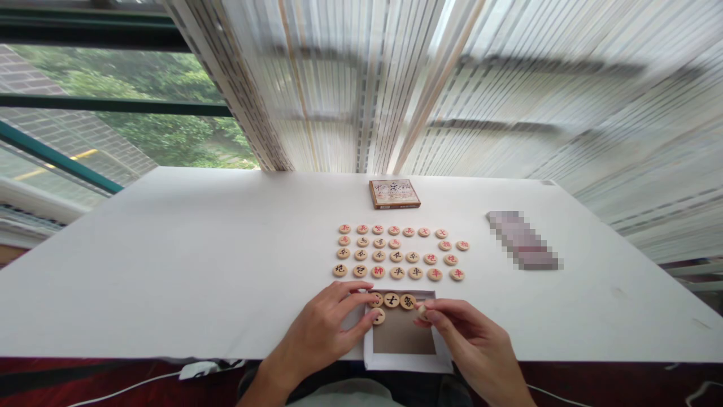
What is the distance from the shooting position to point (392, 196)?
0.45 metres

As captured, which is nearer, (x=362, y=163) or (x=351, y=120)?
(x=351, y=120)

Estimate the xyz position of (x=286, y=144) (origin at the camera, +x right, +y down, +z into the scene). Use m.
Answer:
(-0.211, -0.211, 0.486)

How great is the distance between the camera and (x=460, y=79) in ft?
1.11

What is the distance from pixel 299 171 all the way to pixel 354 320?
519 mm

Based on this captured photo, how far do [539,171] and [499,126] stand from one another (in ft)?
0.97

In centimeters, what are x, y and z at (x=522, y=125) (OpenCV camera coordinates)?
(40.3, -25.6, 44.4)

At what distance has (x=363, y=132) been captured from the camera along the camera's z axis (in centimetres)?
43.8

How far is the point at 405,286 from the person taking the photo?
307 millimetres

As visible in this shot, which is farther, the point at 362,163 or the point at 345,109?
the point at 362,163

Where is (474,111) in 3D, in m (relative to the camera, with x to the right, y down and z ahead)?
(0.262, -0.279, 0.411)

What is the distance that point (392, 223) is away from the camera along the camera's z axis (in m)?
0.41

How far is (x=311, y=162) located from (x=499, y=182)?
627 mm

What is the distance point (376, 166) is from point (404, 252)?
0.33 meters

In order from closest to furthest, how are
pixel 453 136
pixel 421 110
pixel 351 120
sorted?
pixel 421 110, pixel 351 120, pixel 453 136

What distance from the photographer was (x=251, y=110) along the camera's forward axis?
356 millimetres

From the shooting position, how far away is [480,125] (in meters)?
0.44

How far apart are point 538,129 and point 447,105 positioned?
27.2 centimetres

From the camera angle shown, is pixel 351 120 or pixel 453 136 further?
pixel 453 136

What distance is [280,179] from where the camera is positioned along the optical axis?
556 millimetres

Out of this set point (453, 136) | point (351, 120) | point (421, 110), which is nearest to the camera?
point (421, 110)

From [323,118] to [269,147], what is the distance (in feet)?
0.56

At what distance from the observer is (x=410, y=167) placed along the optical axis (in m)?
0.57
